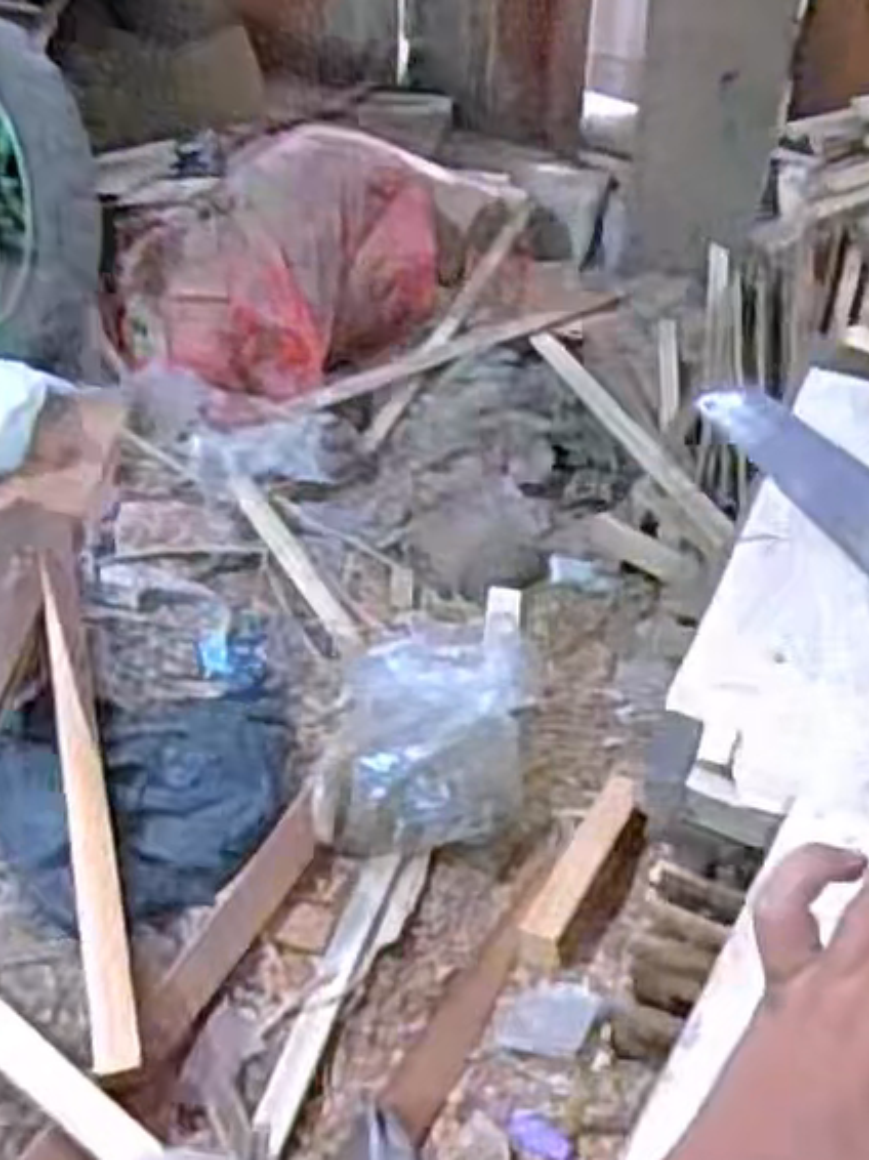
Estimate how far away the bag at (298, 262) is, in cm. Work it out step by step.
Edge pixels: (119, 268), (440, 266)
Physical span ≈ 34.2 cm
Span in pixels = √((440 − 119)² + (268 − 266)²) = 321 px
Focal length ≈ 1420 px
Depth = focal length × physical span / span in pixels = 1420 × 34.2 / 321 = 151.3 cm
